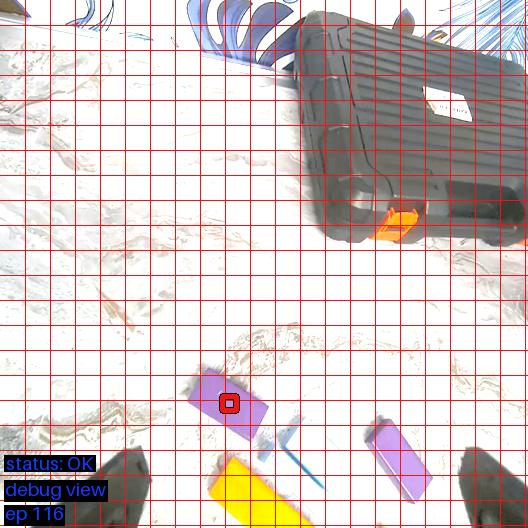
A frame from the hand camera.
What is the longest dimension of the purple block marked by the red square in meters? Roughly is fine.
0.06 m

